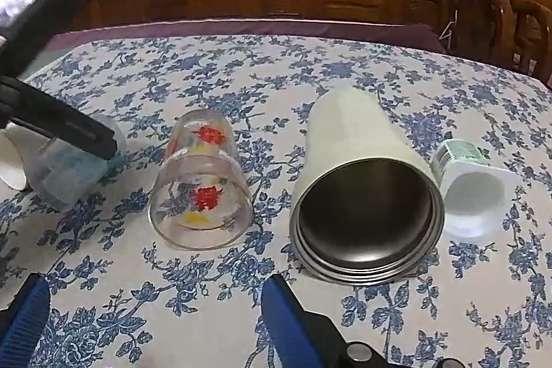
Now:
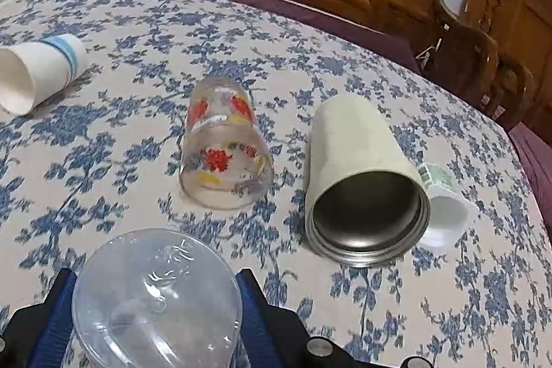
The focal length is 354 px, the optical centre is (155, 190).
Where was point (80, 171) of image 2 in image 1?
[70, 233]
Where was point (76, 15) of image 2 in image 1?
[80, 85]
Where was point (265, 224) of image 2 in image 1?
[258, 256]
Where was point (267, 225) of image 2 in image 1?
[261, 258]
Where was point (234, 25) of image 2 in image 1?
[233, 57]
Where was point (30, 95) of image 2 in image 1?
[23, 169]
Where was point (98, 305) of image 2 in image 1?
moved
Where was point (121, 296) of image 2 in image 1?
moved
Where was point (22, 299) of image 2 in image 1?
hidden
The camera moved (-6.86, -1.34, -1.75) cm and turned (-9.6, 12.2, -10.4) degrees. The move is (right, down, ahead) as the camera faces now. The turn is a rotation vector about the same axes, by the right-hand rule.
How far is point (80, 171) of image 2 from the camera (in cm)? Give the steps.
In image 1: (70, 233)
Lens distortion: small
Corrected for the turn = (70, 233) rotated by (9.6, -12.2, 10.4) degrees = (-16, 150)
Shift in x = -16 - 80 = -96 px
Pixels from centre = -16 - 155 = -171 px
Depth = (focal length * move right - pixels from centre * move ahead) / shift = (354 * (-6.86) - (-171) * (-1.75)) / (-96) = (-2428.44 - 299.25) / (-96) = -2727.69 / (-96) = 28.4 cm
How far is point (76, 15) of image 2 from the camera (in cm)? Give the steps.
In image 1: (80, 85)
Lens distortion: too large to triangulate
Estimated depth ≈ 49.2 cm
